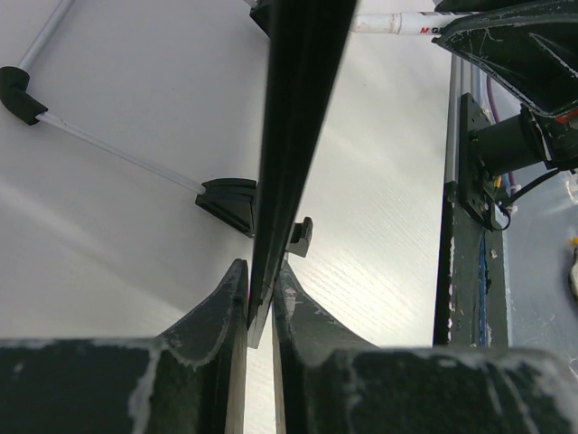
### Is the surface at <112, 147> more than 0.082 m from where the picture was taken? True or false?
True.

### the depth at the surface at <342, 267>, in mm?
The surface at <342, 267> sits about 278 mm away.

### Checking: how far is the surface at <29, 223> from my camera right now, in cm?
15.0 cm from the camera.

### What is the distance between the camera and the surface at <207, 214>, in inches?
Approximately 8.3 in.

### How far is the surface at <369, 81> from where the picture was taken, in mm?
Its depth is about 381 mm.

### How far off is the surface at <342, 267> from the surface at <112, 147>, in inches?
Approximately 6.7 in.

